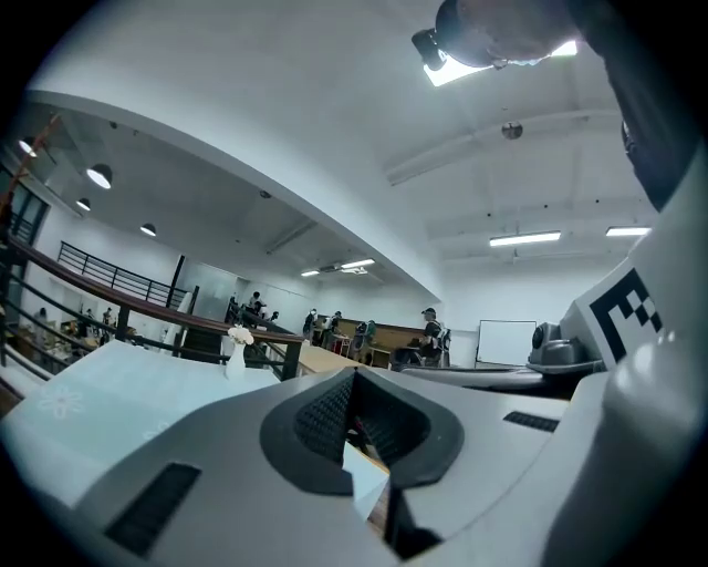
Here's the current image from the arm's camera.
Q1. How much further from the camera does point (249, 162) appear to be than the vase located at (238, 352)? Reply in plain English.
A1. That's about 24 centimetres.

Q2. What's the range from the camera to point (337, 260)? Reply in plain English.
A2. It's about 570 centimetres away.

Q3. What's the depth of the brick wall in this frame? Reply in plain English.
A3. I don't see the brick wall anywhere in the frame.

